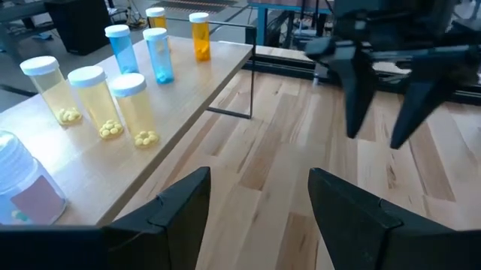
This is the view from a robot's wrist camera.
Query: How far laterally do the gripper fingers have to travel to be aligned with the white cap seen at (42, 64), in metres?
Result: Left: 0.184m.
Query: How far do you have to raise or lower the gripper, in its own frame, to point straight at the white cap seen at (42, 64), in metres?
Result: Up: 0.043m.
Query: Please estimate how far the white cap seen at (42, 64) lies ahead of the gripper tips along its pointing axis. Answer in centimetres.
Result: 12.1cm.
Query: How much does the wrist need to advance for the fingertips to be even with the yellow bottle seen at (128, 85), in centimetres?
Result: 8.7cm.
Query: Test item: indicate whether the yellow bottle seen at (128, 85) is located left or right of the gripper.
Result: Left.
